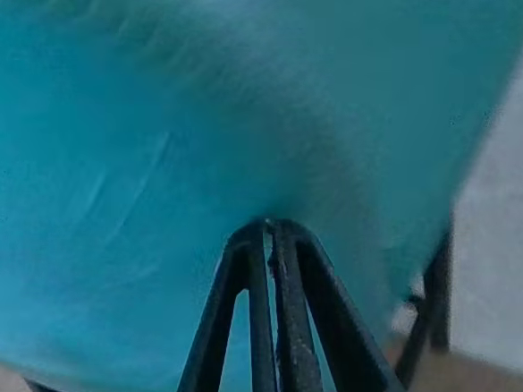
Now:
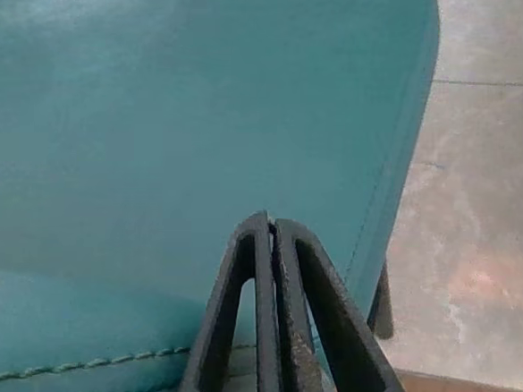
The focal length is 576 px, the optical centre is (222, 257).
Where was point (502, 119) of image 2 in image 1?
out of view
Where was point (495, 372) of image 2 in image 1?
out of view
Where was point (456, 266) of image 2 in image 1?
out of view
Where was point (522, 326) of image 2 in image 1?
out of view
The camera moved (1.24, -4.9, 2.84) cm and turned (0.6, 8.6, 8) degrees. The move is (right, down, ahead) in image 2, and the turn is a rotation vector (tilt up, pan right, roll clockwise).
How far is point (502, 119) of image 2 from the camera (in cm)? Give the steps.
In image 1: out of view, so can't triangulate
Depth ≈ 102.2 cm
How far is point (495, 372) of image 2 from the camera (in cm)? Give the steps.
In image 1: out of view, so can't triangulate
Depth ≈ 79.1 cm
